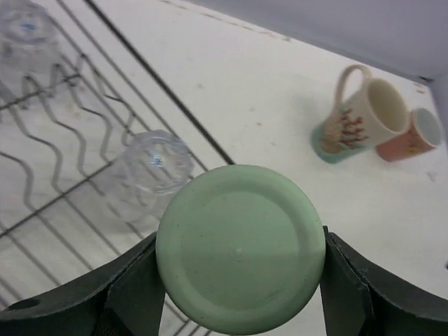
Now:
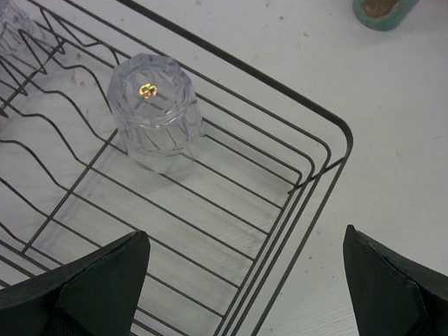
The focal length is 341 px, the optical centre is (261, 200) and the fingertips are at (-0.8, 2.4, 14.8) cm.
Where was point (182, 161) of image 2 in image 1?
[149, 219]
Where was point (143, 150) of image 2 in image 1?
[128, 202]
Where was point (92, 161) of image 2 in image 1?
[67, 191]
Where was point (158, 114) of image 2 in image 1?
[156, 183]
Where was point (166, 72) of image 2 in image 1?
[178, 154]
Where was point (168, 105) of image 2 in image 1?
[165, 179]
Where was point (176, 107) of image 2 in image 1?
[173, 183]
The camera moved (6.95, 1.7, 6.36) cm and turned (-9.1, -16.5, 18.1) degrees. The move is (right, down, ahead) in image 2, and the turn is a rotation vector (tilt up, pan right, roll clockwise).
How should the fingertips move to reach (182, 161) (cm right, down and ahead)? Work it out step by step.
Same point in image 1: (149, 219)
Lens distortion: small
With the camera's turn undone = (149, 219) rotated by (9.1, 16.5, -18.1) degrees = (252, 183)
Disparity in x = 252 − 182 = 70 px
Pixels from centre = 252 − 261 = -9 px
Depth = (focal length × move right − pixels from centre × move ahead) / disparity = (341 × 6.95 − (-9) × 6.36) / 70 = (2369.95 − (-57.24)) / 70 = 2427.19 / 70 = 34.7 cm
Right of the camera = (x − centre x) × depth / focal length = (182 − 261) × 34.7 / 341 = -8.0 cm
Down from the camera = (y − centre y) × depth / focal length = (161 − 200) × 34.7 / 341 = -4.0 cm
Offset = (right, down, depth) − fingertips = (-8.0, -4.0, 34.7) − (-0.8, 2.4, 14.8) = (-7.2, -6.4, 19.9) cm
Is that point where the fingertips would close? no
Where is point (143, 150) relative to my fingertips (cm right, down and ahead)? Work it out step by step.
Same point in image 1: (128, 202)
Lens distortion: small
With the camera's turn undone = (128, 202) rotated by (9.1, 16.5, -18.1) degrees = (229, 174)
Disparity in x = 229 − 143 = 86 px
Pixels from centre = 229 − 261 = -32 px
Depth = (focal length × move right − pixels from centre × move ahead) / disparity = (341 × 6.95 − (-32) × 6.36) / 86 = (2369.95 − (-203.52)) / 86 = 2573.47 / 86 = 29.9 cm
Right of the camera = (x − centre x) × depth / focal length = (143 − 261) × 29.9 / 341 = -10.3 cm
Down from the camera = (y − centre y) × depth / focal length = (150 − 200) × 29.9 / 341 = -4.4 cm
Offset = (right, down, depth) − fingertips = (-10.3, -4.4, 29.9) − (-0.8, 2.4, 14.8) = (-9.5, -6.8, 15.1) cm
Is that point where the fingertips would close? no
